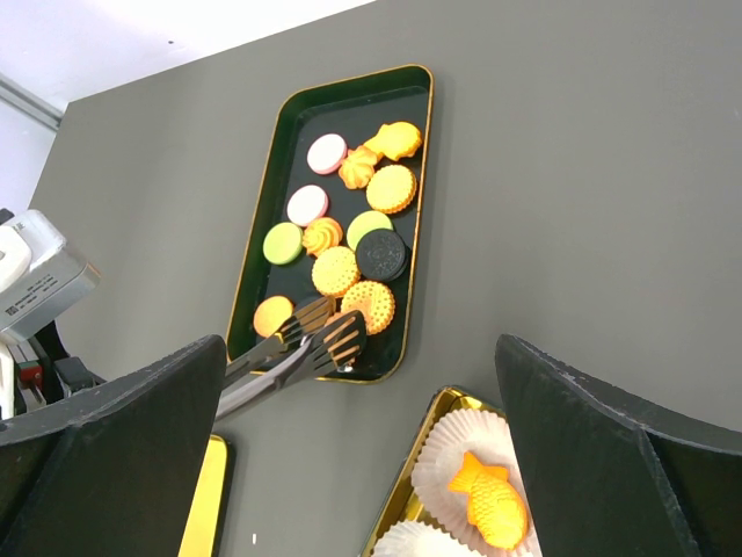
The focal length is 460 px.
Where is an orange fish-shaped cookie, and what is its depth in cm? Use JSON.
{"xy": [495, 510], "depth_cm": 28.4}
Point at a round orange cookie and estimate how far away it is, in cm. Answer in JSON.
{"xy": [369, 296], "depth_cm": 38.8}
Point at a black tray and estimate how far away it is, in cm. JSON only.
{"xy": [351, 109], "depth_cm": 49.2}
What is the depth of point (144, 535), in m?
0.10
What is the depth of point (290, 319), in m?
0.38
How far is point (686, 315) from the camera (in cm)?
29.8
